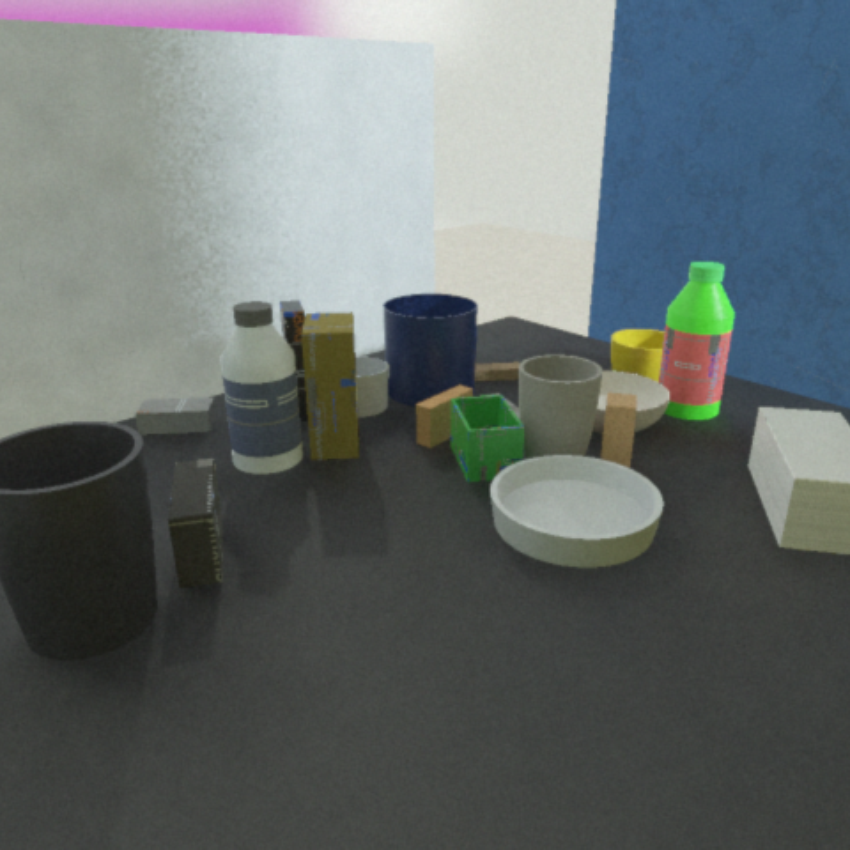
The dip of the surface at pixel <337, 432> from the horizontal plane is 90°.
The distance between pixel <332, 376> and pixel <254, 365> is 0.064m.
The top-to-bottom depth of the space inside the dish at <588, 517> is 0.018m.
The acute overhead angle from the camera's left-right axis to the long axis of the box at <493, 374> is 6°.
